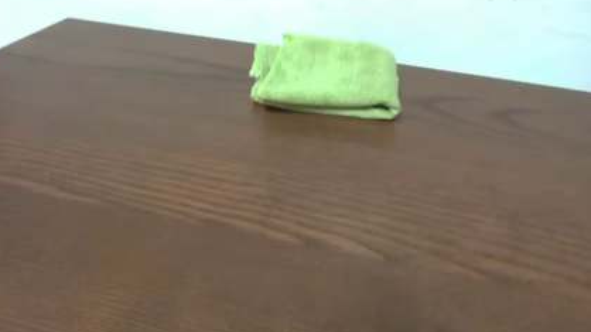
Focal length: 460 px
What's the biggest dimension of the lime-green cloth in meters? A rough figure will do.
0.16
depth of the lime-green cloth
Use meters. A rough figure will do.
0.47
